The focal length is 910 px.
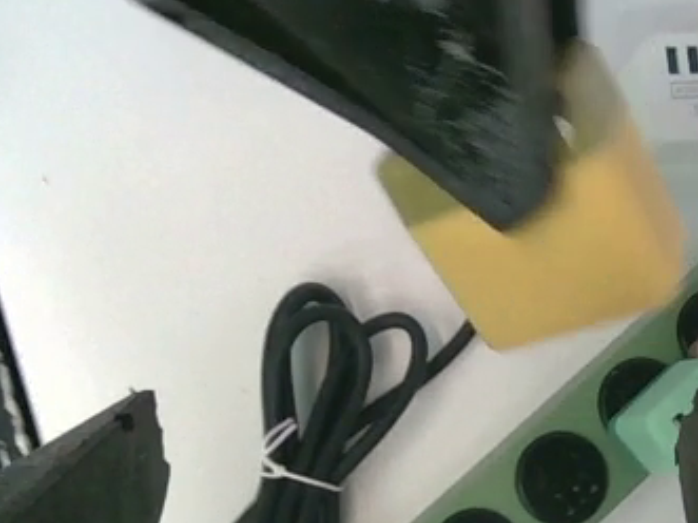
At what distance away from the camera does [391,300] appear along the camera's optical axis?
0.387m

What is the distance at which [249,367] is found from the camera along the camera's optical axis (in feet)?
1.249

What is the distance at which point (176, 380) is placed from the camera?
0.379m

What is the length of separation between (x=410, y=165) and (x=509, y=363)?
24.0cm

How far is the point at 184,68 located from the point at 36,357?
13.7cm

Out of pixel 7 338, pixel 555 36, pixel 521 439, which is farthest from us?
pixel 7 338

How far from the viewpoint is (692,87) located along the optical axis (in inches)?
14.88

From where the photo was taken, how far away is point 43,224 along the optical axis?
0.392 meters

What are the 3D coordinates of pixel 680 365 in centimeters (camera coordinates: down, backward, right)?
(3.9, -33.0, 12.4)

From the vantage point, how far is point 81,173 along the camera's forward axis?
396 millimetres

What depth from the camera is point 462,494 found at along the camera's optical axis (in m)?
0.344

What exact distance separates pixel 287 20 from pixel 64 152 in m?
0.280

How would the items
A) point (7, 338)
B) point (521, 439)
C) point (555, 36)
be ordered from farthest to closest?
point (7, 338)
point (521, 439)
point (555, 36)

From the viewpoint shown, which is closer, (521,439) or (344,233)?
(521,439)

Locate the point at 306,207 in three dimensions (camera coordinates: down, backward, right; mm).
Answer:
(-23, -395, -17)

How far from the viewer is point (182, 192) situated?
39.5 centimetres

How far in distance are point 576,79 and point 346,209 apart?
0.252m

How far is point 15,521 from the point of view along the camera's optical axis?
0.095 m

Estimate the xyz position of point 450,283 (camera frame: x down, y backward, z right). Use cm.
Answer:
(0.4, -16.7, 1.9)

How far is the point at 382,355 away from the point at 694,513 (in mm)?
249

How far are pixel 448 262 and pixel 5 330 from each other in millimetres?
272

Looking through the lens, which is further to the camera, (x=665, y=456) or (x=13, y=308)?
(x=13, y=308)

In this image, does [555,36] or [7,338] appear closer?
[555,36]
